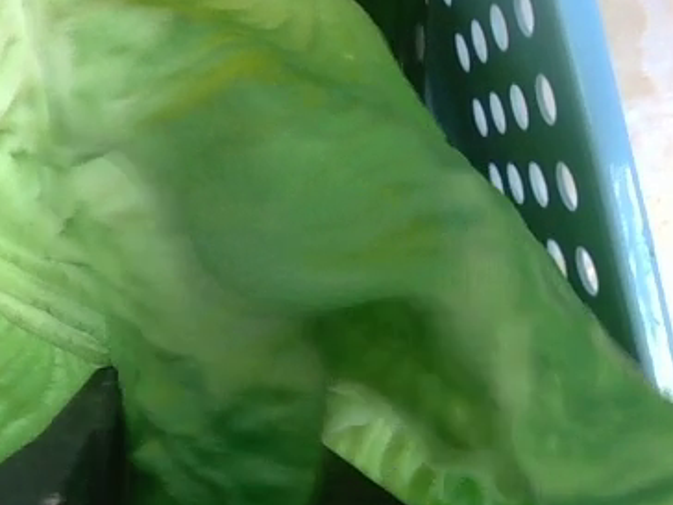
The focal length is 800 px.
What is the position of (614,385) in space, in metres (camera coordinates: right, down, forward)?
(0.037, 0.018, 0.116)

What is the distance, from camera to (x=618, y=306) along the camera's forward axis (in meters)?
0.134

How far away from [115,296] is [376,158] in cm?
4.2

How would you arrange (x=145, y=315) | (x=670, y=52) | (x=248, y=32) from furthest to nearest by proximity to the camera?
(x=670, y=52) > (x=248, y=32) > (x=145, y=315)

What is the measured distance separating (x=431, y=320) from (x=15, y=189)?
6.3 centimetres

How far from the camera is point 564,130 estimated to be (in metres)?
0.137

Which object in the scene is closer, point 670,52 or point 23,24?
point 23,24

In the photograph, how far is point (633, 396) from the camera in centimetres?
11.6

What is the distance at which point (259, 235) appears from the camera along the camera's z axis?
0.105m

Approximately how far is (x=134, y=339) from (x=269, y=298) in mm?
18

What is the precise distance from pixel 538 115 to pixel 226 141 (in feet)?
0.201

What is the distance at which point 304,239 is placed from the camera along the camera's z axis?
0.353 feet

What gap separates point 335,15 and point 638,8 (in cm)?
10.4

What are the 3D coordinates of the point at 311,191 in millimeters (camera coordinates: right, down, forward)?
(-4, -8, 110)

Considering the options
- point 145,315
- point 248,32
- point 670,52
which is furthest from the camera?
point 670,52

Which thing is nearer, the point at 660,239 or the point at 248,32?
the point at 248,32

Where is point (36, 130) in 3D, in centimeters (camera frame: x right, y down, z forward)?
(-4.4, -1.8, 11.2)

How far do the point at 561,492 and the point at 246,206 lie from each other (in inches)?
2.19

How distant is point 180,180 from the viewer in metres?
0.105

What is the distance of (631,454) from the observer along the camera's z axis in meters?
0.113

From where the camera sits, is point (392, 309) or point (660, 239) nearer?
point (392, 309)

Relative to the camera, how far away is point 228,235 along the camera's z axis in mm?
104

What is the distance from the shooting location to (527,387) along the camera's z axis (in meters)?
0.113
